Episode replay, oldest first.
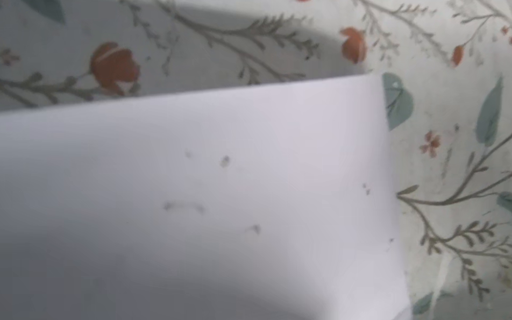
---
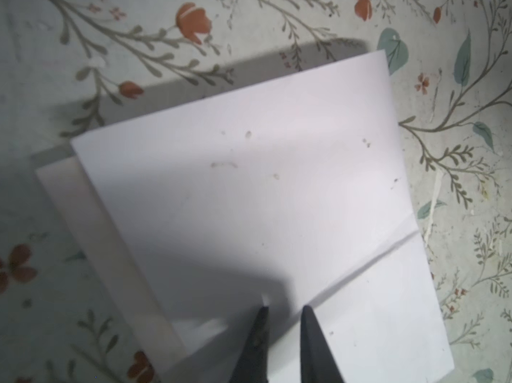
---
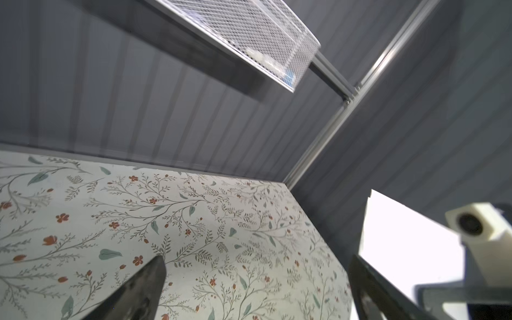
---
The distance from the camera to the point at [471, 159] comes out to 47cm.
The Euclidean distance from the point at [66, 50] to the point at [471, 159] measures 93cm.
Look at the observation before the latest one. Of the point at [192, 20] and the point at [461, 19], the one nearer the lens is the point at [192, 20].
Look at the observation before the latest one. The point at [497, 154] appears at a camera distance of 14cm.
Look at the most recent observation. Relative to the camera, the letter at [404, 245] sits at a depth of 16cm.
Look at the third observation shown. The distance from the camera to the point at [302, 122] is 70cm.
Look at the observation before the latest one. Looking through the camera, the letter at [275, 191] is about 10cm away.
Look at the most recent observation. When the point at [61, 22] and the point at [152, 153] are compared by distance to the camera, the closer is the point at [61, 22].
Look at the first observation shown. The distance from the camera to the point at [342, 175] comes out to 13cm.
